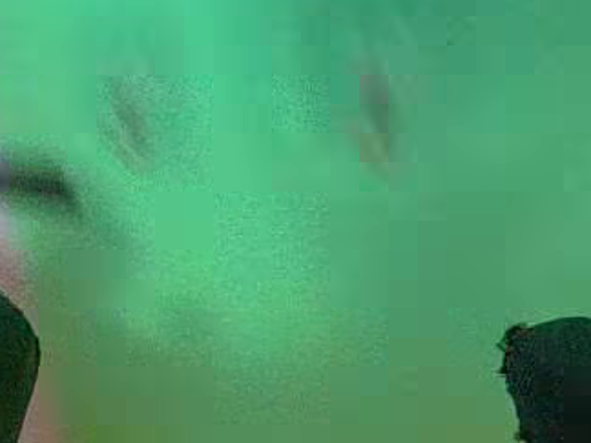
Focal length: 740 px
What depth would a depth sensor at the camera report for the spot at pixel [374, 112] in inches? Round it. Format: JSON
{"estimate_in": 8}

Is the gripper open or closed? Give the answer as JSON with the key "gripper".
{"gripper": "open"}

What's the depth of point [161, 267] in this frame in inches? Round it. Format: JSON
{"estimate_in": 11}

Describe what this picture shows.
A very blurry view of a mostly plain surface with two faint smudges near the top, a dark blurred shape at the left edge, and dark shapes in the two lower corners.

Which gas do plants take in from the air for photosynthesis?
Carbon dioxide

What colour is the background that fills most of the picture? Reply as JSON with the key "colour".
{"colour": "green"}

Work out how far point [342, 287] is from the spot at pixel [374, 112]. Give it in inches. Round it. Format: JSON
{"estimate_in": 2}

